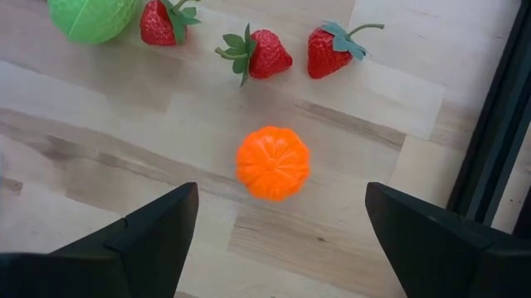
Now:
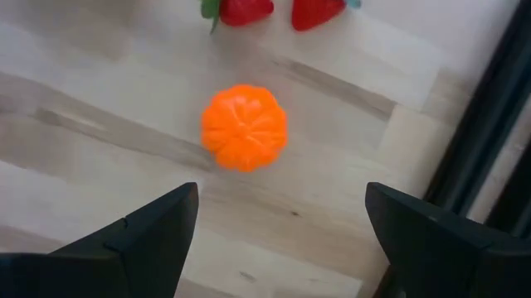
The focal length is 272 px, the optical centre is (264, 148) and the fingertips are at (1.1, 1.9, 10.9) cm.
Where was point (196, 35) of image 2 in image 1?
[228, 88]
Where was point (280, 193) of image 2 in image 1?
[307, 220]
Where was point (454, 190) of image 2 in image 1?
[469, 211]
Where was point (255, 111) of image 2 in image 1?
[281, 147]
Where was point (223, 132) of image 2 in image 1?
[255, 166]
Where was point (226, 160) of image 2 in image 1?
[258, 191]
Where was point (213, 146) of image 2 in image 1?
[247, 179]
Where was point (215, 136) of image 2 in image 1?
[248, 171]
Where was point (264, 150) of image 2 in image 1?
[291, 181]
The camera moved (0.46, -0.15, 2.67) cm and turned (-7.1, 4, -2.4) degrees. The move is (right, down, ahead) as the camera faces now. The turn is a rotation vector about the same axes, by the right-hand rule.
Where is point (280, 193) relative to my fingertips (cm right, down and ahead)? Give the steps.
Match in image 1: (307, 220)
Lens distortion: small
Corrected for the turn = (307, 220) rotated by (7.1, -4, 2.4) degrees = (285, 186)
Shift in y = 186 − 193 = -7 px, too small to triangulate
Depth by eye ≈ 19.4 cm
Right of the camera = (x − centre x) × depth ÷ focal length = (280 − 264) × 19.4 ÷ 272 = 1.1 cm
Down from the camera = (y − centre y) × depth ÷ focal length = (193 − 148) × 19.4 ÷ 272 = 3.2 cm
Offset = (right, down, depth) − fingertips = (1.1, 3.2, 19.4) − (1.1, 1.9, 10.9) = (0.0, 1.3, 8.5) cm
Between the fingers? no
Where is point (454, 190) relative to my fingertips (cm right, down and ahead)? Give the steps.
Match in image 1: (469, 211)
Lens distortion: small
Corrected for the turn = (469, 211) rotated by (7.1, -4, 2.4) degrees = (435, 182)
Shift in x = 435 − 454 = -19 px
Pixels from centre = 435 − 264 = 171 px
Depth = (focal length × move right − pixels from centre × move ahead) ÷ shift = (272 × 0.46 − 171 × 2.67) ÷ (-19) = (125.12 − 456.57) ÷ (-19) = -331.45 ÷ (-19) = 17.4 cm
Right of the camera ≈ 12.3 cm
Down from the camera ≈ 2.7 cm
Offset = (right, down, depth) − fingertips = (12.3, 2.7, 17.4) − (1.1, 1.9, 10.9) = (11.2, 0.8, 6.5) cm
Between the fingers? no
